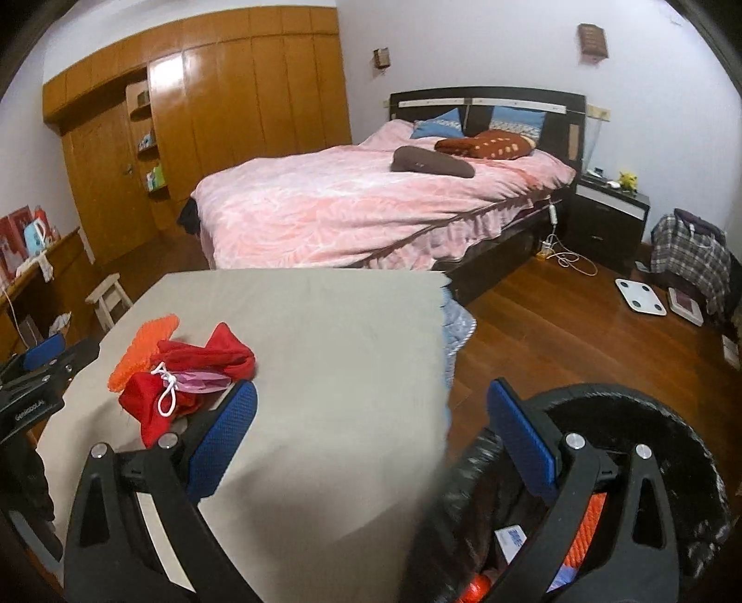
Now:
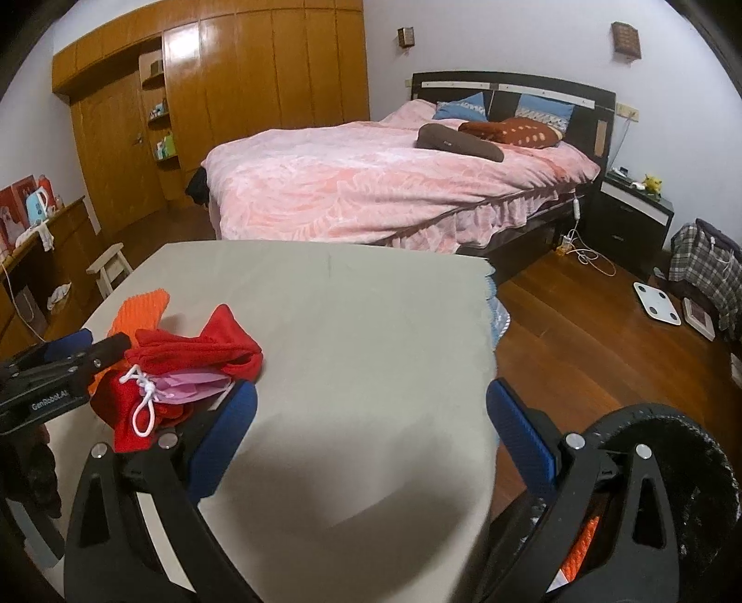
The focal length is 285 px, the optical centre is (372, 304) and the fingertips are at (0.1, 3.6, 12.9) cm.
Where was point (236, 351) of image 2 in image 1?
[235, 354]
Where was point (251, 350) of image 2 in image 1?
[246, 354]
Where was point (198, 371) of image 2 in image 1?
[205, 371]
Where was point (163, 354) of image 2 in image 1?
[180, 356]
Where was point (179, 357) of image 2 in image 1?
[191, 358]
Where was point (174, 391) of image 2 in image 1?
[188, 384]
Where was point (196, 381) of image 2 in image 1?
[205, 378]
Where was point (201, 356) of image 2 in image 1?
[208, 358]
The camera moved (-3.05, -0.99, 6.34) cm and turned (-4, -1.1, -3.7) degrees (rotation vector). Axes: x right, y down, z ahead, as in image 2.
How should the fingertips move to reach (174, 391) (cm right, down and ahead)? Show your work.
Match in image 1: (188, 384)
Lens distortion: too large to triangulate
Depth ~ 14.3 cm
Right of the camera ~ -12.6 cm
Down from the camera ~ 5.6 cm
From the fingertips = (right, down, depth) - fingertips = (-12.6, 5.6, 14.3) - (0.1, 3.6, 12.9) = (-12.7, 2.0, 1.4) cm
Would closing now pinch that exact spot? no
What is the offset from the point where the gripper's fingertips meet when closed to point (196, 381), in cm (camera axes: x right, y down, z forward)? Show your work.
Match in image 1: (205, 378)
Lens distortion: noticeable, but triangulation still works here
Corrected for the turn = (205, 378) rotated by (4, 1.1, 3.7) degrees = (211, 346)
Parallax in y = 346 - 381 = -35 px
Pixels from centre = 346 - 304 = 42 px
Depth = (focal length * move down - pixels from centre * move ahead) / parallax = (285 * (-0.99) - 42 * 6.34) / (-35) = (-282.15 - 266.28) / (-35) = -548.43 / (-35) = 15.7 cm
Right of the camera ~ -11.6 cm
Down from the camera ~ 5.1 cm
From the fingertips = (right, down, depth) - fingertips = (-11.6, 5.1, 15.7) - (0.1, 3.6, 12.9) = (-11.7, 1.5, 2.8) cm
Would closing now pinch that exact spot? no
